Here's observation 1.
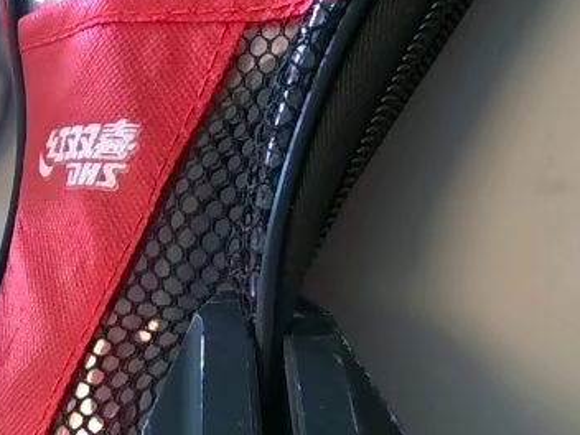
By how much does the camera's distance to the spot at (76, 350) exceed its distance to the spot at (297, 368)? 34 millimeters
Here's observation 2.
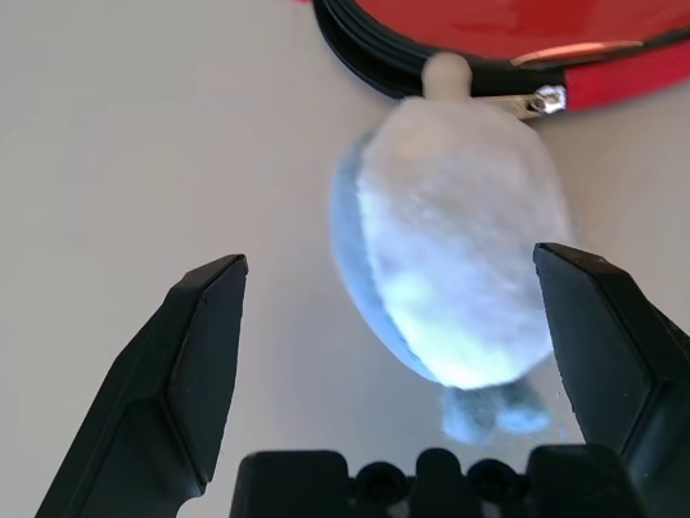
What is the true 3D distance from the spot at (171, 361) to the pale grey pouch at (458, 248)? 80 millimeters
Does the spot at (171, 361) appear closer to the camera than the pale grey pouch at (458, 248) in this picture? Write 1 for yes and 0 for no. 1
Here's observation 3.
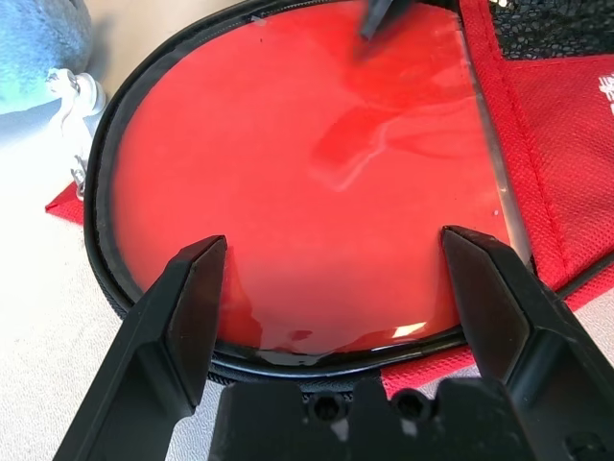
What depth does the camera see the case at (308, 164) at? 145 millimeters
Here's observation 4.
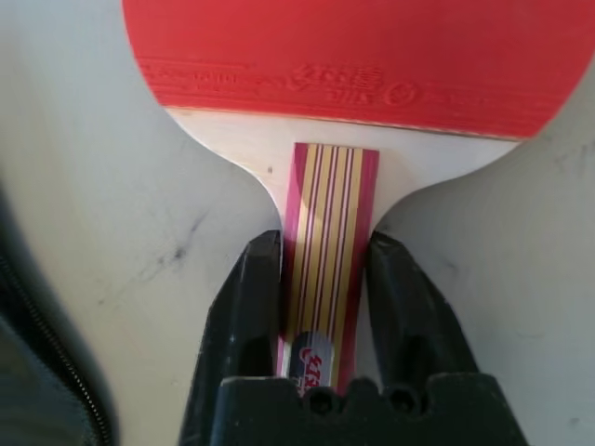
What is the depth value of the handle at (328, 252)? 105 millimeters
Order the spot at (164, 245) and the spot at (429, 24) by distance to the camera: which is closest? The spot at (429, 24)
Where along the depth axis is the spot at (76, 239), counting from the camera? 129 millimeters
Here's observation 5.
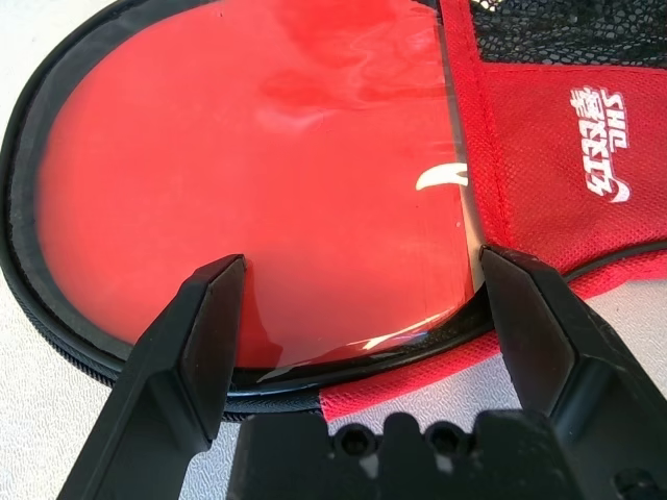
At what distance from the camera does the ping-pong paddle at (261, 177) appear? 147 millimeters
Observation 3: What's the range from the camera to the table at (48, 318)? 152 millimeters
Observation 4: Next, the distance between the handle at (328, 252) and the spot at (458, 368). 46 millimeters
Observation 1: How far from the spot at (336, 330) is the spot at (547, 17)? 62 millimeters
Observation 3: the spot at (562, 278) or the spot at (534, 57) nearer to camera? The spot at (562, 278)
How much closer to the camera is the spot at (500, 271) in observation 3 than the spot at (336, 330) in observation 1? 25 millimeters
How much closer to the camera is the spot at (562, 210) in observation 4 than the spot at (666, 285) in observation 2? 60 millimeters
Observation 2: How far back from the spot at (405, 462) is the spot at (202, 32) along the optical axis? 82 millimeters
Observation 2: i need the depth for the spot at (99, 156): 260 millimeters
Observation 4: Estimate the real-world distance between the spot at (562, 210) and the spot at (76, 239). 161 millimeters
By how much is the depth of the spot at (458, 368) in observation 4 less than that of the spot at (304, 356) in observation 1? 33 millimeters
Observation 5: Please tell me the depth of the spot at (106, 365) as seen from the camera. 116 millimeters
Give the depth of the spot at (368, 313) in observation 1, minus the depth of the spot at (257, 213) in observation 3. -21 millimeters
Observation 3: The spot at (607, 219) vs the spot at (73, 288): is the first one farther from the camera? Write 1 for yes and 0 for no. 0
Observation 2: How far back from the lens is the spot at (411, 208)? 136 millimeters
